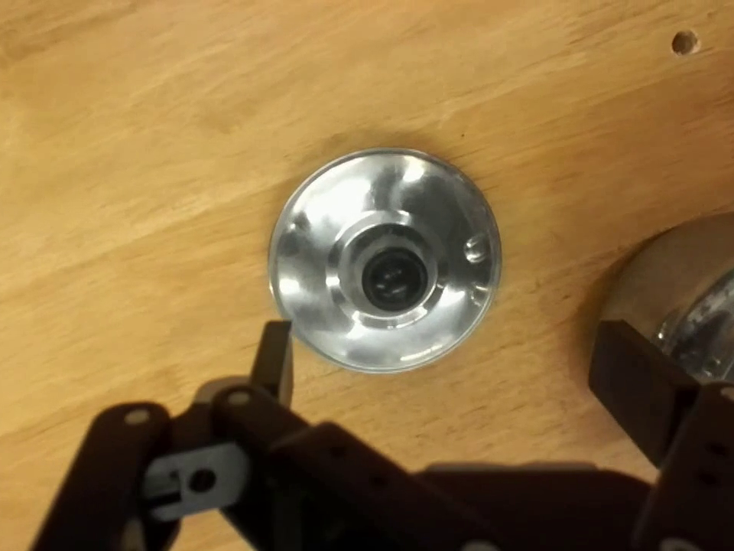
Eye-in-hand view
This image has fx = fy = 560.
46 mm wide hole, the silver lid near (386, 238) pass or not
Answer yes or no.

No

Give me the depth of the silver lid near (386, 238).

It's 8.5 in away.

